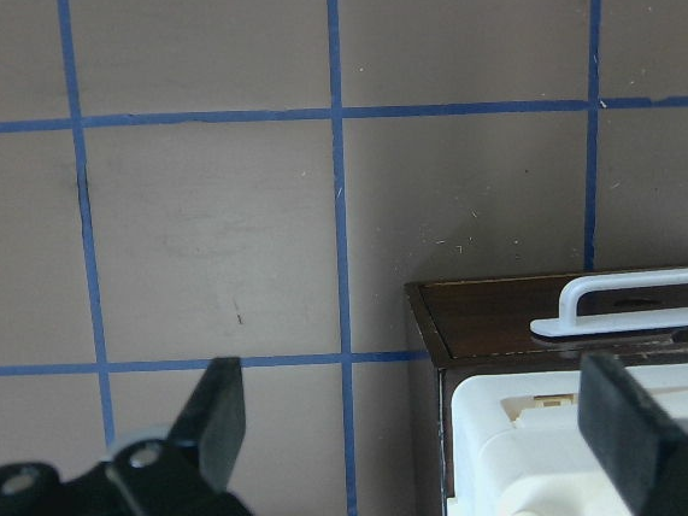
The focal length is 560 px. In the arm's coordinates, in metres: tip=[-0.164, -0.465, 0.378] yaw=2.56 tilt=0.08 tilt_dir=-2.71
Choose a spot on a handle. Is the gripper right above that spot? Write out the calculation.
Handle: pixel (569, 323)
Where the gripper would land: (375, 212)
Gap right in the image ~ 0.123 m
Gap up in the image ~ -0.058 m
Image right, in the arm's axes = (cos(yaw), sin(yaw)) = (cos(2.56), sin(2.56)) = (-0.836, 0.549)
Image up, in the arm's axes = (-sin(yaw), cos(yaw)) = (-0.549, -0.836)
Move = gap right * image right + gap up * image up = 0.123 * (-0.836, 0.549) + (-0.058) * (-0.549, -0.836) = (-0.071, 0.116) m
Target = tip + move = (-0.164, -0.465) + (-0.071, 0.116) = (-0.235, -0.349) m
Length of the move = sqrt((-0.071)**2 + 0.116**2) = 0.136 m
Lined up (within 0.02 m)? 0.136 >= 0.02, so no
